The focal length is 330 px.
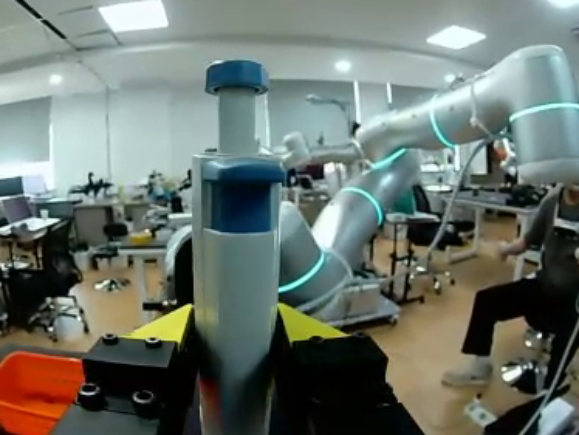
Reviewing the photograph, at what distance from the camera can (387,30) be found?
10.707 feet

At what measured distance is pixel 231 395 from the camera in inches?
3.56

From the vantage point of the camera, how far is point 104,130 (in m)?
4.43

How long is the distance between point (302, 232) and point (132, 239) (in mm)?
1432

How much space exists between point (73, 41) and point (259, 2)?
6.796ft

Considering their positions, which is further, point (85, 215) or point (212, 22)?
point (85, 215)

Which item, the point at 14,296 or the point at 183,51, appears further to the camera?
the point at 183,51

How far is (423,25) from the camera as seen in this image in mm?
3059

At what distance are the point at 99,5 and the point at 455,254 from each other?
448.5cm

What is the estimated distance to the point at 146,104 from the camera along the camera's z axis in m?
4.53

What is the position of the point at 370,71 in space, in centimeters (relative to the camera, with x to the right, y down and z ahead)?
(137.1, -225.9, 478.1)

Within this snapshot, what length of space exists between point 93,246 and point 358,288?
313.1 cm

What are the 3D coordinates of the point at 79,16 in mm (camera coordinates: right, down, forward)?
(-1841, -1822, 2107)

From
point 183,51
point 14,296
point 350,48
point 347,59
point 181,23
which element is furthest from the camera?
point 347,59

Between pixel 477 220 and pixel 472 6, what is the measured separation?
7.946 feet

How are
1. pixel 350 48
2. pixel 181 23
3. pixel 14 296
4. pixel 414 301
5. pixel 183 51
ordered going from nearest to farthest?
pixel 14 296 < pixel 414 301 < pixel 181 23 < pixel 183 51 < pixel 350 48

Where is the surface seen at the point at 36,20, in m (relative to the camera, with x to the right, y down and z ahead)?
(-2.241, -1.779, 1.914)

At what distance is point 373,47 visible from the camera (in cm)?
377.5

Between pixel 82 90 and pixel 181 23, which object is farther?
pixel 82 90

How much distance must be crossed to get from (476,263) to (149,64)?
464.2 centimetres

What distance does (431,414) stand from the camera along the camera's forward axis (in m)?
1.27

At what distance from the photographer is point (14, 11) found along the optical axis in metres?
1.60

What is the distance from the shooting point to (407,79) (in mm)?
5259
